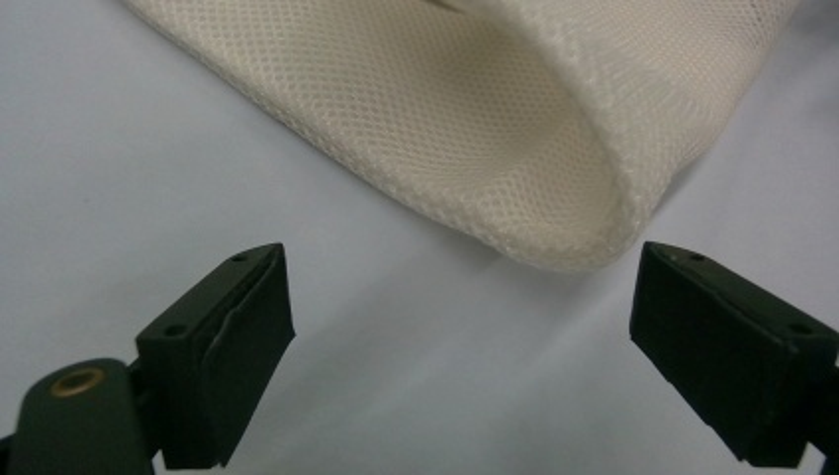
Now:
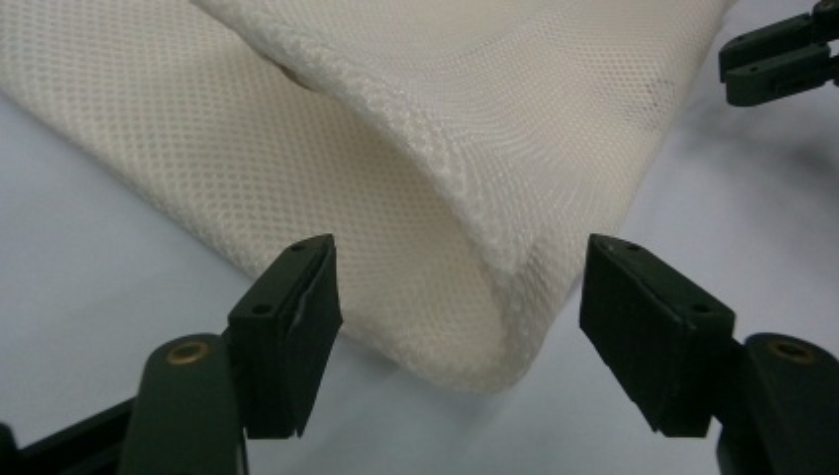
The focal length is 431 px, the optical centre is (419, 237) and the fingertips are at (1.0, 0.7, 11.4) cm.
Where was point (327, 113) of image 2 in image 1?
[430, 21]
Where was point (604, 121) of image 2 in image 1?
[700, 36]
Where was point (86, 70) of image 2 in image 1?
out of view
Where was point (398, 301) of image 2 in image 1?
[499, 190]
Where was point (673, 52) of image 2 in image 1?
out of view
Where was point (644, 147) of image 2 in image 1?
[745, 62]
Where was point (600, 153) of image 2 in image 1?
[696, 66]
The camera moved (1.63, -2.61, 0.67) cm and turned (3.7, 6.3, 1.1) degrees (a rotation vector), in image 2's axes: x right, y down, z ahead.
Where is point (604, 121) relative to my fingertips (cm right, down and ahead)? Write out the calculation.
Match in image 1: (700, 36)
Lens distortion: small
With the camera's turn undone = (700, 36) rotated by (-3.7, -6.3, -1.1) degrees = (627, 75)
Parallax in y = 75 - 121 = -46 px
Pixels from centre = 75 - 237 = -162 px
Depth = (focal length * move down - pixels from centre * move ahead) / parallax = (431 * (-2.61) - (-162) * 0.67) / (-46) = (-1124.91 - (-108.54)) / (-46) = -1016.37 / (-46) = 22.1 cm
Right of the camera = (x - centre x) * depth / focal length = (604 - 419) * 22.1 / 431 = 9.5 cm
Down from the camera = (y - centre y) * depth / focal length = (121 - 237) * 22.1 / 431 = -5.9 cm
From the fingertips = (right, down, depth) - fingertips = (9.5, -5.9, 22.1) - (1.0, 0.7, 11.4) = (8.5, -6.6, 10.7) cm
Between the fingers? no
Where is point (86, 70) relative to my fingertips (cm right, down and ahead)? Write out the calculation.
Match in image 1: out of view, so can't triangulate
Depth by eye: about 17.2 cm
Right of the camera: about -13.5 cm
Down from the camera: about -6.8 cm
From the fingertips = (right, down, depth) - fingertips = (-13.5, -6.8, 17.2) - (1.0, 0.7, 11.4) = (-14.5, -7.5, 5.8) cm
Between the fingers? no
